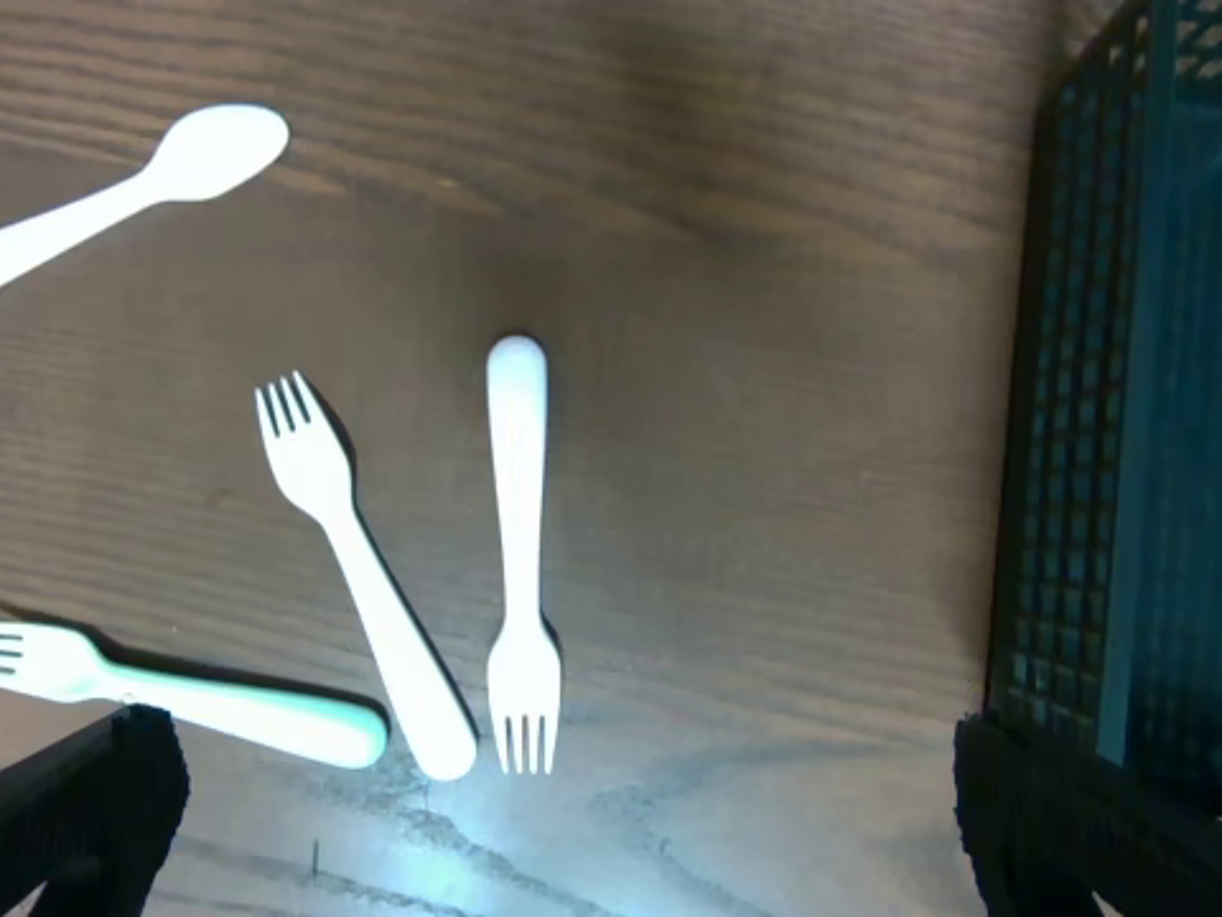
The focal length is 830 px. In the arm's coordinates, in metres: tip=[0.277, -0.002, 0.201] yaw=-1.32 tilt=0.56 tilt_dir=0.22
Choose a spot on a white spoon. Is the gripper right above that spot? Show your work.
White spoon: pixel (95, 205)
Going straight down, the gripper lands at: (541, 612)
Gap right in the image ~ -0.173 m
Gap up in the image ~ 0.153 m
Image right, in the arm's axes = (cos(yaw), sin(yaw)) = (cos(-1.32), sin(-1.32)) = (0.248, -0.969)
Image up, in the arm's axes = (-sin(yaw), cos(yaw)) = (0.969, 0.248)
Move = gap right * image right + gap up * image up = -0.173 * (0.248, -0.969) + 0.153 * (0.969, 0.248) = (0.105, 0.206) m
Goal = tip + move = (0.277, -0.002) + (0.105, 0.206) = (0.382, 0.204) m
Distance to move = sqrt(0.105**2 + 0.206**2) = 0.231 m
Lined up (within 0.02 m)? 0.231 >= 0.02, so no
